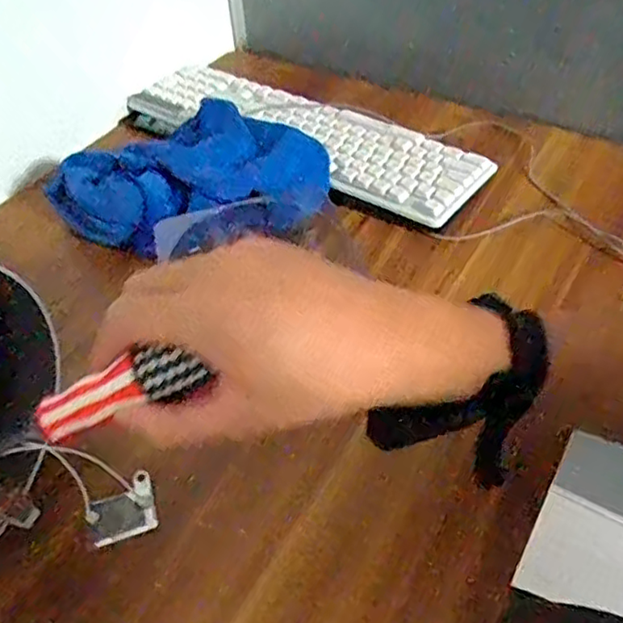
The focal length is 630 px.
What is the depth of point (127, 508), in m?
0.413
